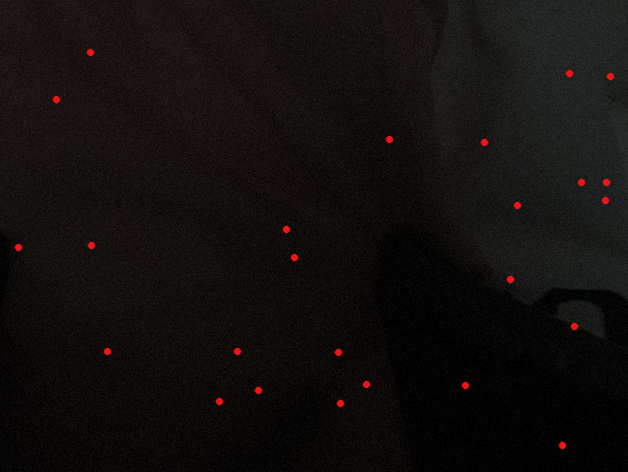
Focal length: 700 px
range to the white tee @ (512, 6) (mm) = 131
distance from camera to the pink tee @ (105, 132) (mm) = 145
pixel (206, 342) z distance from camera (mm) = 137
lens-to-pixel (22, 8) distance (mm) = 152
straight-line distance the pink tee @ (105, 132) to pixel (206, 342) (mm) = 50
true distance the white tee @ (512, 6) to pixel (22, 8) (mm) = 107
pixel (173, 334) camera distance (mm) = 138
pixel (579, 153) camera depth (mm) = 130
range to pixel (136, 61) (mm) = 150
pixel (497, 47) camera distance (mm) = 132
